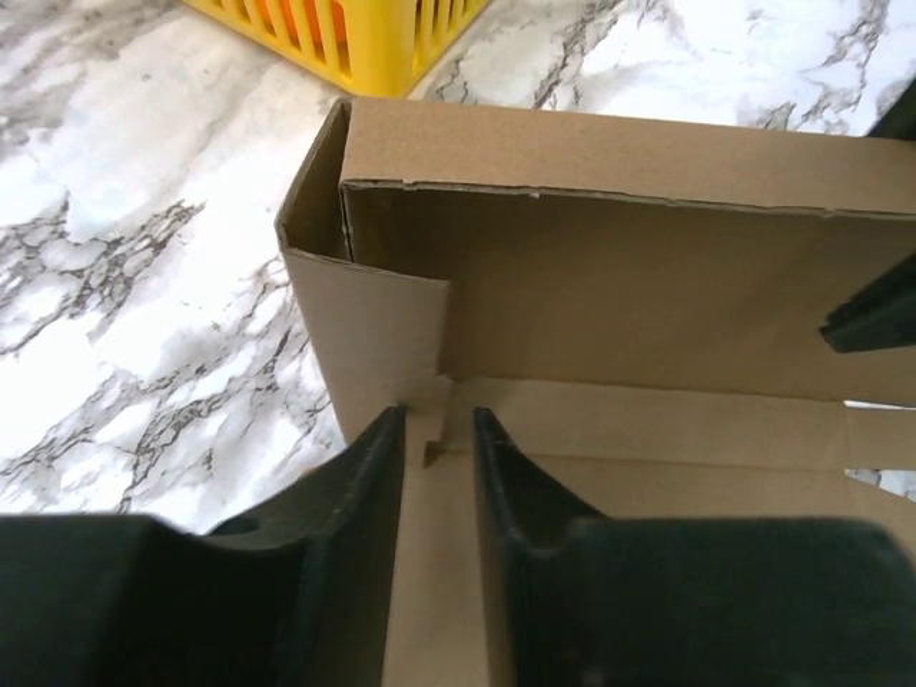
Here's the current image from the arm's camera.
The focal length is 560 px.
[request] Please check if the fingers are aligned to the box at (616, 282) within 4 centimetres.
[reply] nope
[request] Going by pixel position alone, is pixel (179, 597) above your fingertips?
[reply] Nope.
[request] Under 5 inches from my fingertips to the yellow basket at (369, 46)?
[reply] nope
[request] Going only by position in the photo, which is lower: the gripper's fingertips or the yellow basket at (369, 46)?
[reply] The gripper's fingertips.
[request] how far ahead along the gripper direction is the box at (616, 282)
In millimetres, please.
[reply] Roughly 12 millimetres.
